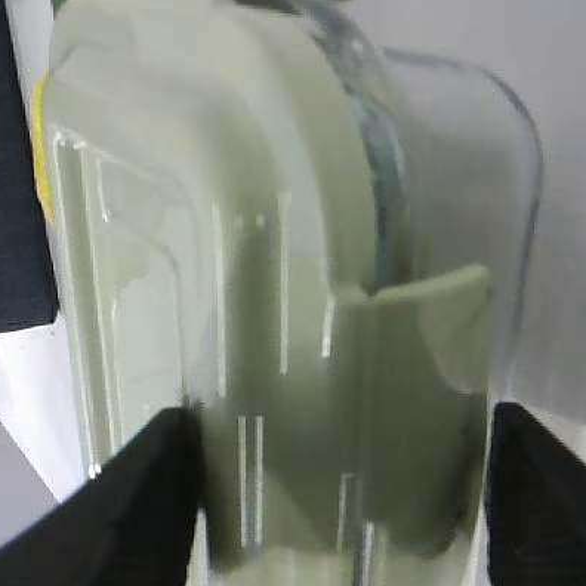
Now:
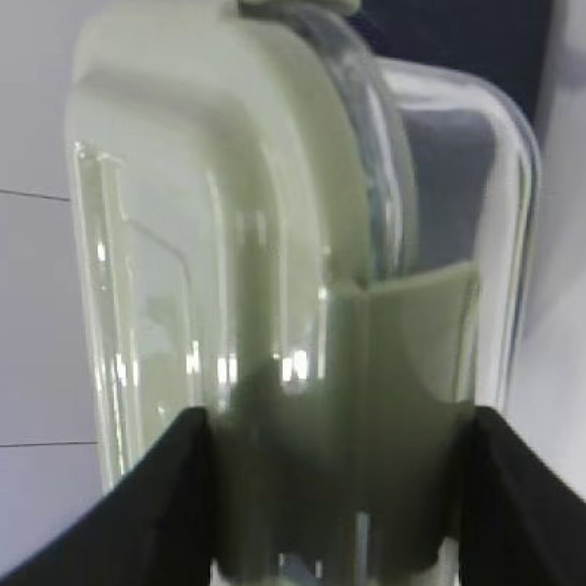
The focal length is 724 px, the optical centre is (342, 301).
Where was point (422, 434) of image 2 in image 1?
moved
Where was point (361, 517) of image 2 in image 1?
moved
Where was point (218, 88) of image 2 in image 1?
moved
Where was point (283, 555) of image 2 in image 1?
moved
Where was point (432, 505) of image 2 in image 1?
on the gripper
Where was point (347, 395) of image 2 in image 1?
moved
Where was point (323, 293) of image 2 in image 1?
moved
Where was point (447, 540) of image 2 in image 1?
on the gripper
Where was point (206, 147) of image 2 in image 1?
moved
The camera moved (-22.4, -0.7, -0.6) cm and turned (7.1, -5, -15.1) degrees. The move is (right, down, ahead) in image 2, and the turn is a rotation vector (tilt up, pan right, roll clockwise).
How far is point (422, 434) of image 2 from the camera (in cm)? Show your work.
In image 1: it moved, so can't triangulate
Depth by eye ≈ 9.9 cm
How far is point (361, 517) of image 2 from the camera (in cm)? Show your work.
In image 1: it moved, so can't triangulate
Depth by eye ≈ 9.9 cm
